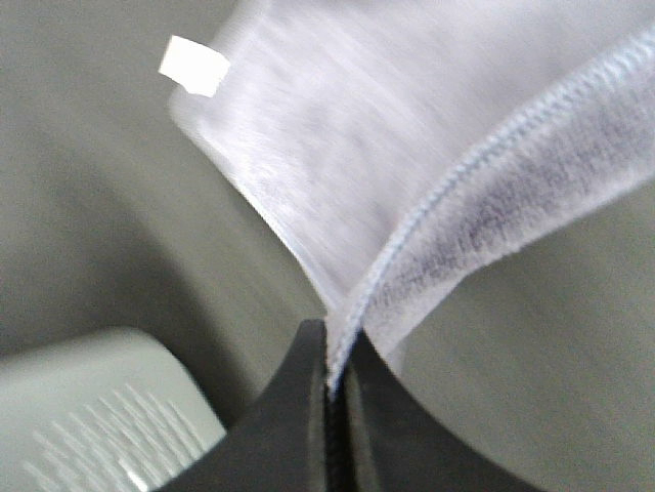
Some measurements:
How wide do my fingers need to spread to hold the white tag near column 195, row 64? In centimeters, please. 3.1
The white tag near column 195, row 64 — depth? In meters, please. 0.322
